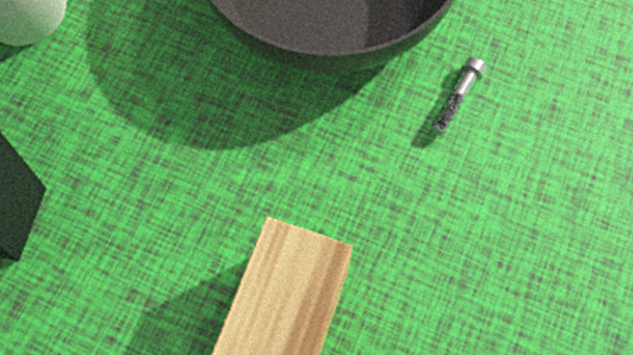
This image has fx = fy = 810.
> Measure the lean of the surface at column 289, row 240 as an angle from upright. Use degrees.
90°
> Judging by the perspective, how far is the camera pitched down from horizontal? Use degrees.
69°
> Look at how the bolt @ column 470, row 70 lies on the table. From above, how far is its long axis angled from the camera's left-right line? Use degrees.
59°
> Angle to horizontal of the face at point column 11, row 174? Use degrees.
90°
